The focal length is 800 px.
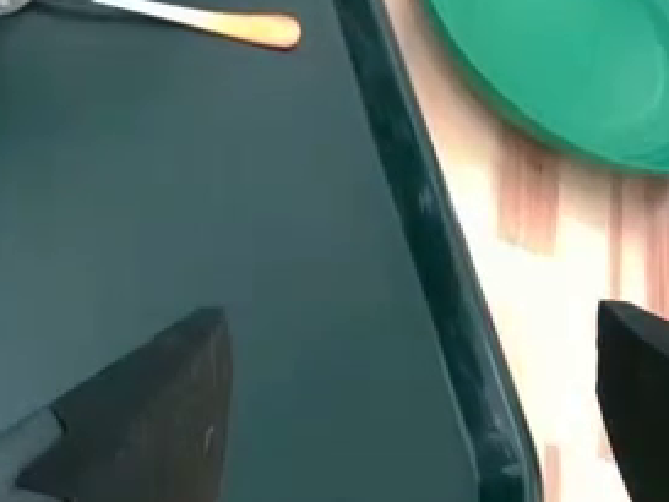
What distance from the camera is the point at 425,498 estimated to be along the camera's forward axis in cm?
35.6

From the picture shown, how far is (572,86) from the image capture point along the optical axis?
50.9cm

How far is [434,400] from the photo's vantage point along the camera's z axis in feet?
1.241

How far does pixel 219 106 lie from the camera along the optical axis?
40.7 centimetres

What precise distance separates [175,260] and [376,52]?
0.171 meters

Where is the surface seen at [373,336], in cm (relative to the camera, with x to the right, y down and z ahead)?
(1.9, 4.0, 38.2)

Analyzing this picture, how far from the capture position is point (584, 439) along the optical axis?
15.91 inches

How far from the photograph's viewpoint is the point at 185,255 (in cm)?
36.4

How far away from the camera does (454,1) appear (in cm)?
50.1

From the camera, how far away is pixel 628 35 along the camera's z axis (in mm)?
557

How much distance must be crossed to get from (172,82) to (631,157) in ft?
0.919

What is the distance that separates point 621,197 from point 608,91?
0.080 m

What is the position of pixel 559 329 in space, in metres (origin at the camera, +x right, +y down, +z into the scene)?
(0.121, 0.041, 0.428)

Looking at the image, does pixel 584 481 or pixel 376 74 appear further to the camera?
pixel 376 74

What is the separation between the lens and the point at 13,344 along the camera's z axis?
12.63 inches

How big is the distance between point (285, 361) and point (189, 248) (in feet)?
0.222

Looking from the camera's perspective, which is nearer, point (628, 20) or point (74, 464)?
point (74, 464)

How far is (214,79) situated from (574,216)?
0.732 feet

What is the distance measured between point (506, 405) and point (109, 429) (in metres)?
0.321

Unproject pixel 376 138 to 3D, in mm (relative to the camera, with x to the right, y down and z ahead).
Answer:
(23, -62, 434)

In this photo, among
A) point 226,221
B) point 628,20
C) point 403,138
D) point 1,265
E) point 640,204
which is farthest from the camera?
point 628,20

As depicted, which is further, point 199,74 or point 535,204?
point 535,204

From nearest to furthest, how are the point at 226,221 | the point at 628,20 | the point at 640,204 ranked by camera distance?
the point at 226,221 → the point at 640,204 → the point at 628,20
